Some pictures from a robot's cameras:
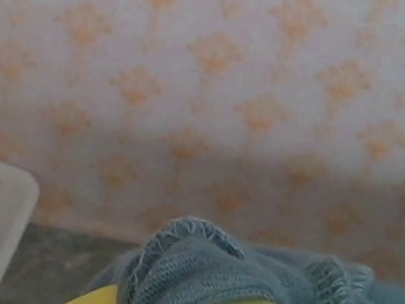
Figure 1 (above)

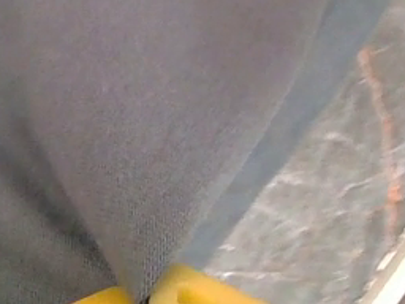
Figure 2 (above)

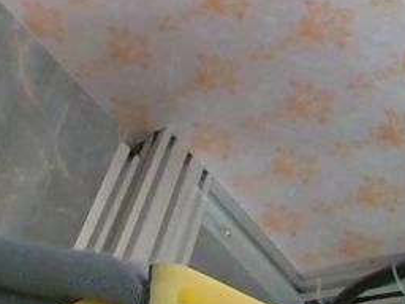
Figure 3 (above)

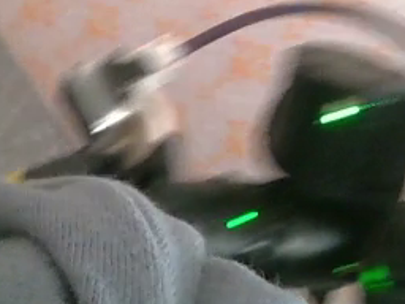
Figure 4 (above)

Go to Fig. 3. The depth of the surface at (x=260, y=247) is 0.783 meters.
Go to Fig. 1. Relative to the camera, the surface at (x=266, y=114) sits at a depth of 0.707 meters.
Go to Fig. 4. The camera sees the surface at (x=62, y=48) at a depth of 0.771 meters.
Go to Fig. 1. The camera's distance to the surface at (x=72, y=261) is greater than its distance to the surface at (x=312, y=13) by 0.125 meters.
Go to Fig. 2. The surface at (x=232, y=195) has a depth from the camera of 0.241 meters.
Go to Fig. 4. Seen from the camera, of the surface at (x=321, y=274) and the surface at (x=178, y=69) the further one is the surface at (x=178, y=69).
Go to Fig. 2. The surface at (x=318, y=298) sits 0.264 meters from the camera.
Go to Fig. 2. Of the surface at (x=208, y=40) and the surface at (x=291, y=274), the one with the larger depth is the surface at (x=291, y=274).
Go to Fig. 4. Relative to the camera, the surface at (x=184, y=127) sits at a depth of 0.754 meters.
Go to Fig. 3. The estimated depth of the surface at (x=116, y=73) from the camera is 0.663 meters.
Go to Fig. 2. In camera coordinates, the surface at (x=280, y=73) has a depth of 0.234 meters.
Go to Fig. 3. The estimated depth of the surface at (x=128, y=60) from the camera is 0.647 meters.
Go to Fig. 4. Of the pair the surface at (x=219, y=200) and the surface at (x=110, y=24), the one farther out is the surface at (x=110, y=24).
